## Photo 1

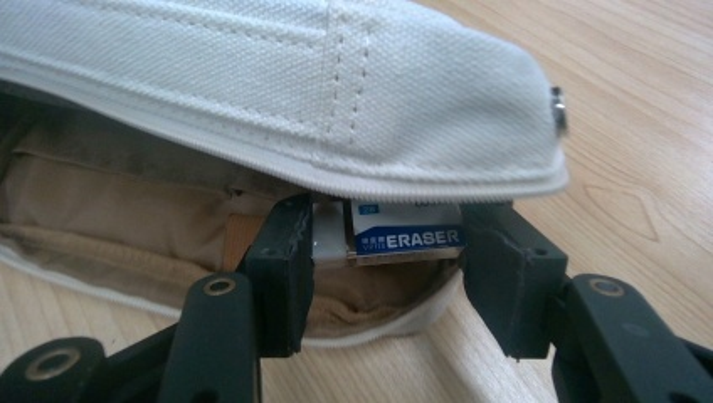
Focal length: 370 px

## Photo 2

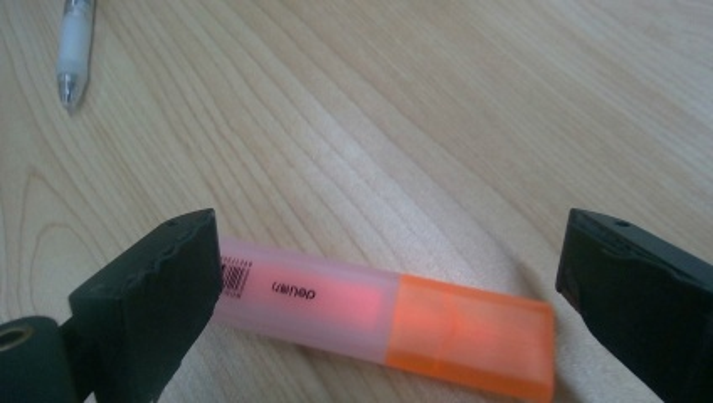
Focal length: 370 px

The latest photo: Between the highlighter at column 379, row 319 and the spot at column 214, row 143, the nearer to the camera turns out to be the highlighter at column 379, row 319.
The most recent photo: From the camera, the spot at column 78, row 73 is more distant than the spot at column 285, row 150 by 2.2 cm.
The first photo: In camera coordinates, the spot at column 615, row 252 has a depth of 13.5 cm.
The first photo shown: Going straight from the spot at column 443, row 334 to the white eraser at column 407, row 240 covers 5.2 cm.
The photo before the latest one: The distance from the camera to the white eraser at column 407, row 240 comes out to 9.2 cm.
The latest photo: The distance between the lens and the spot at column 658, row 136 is 12.7 cm.
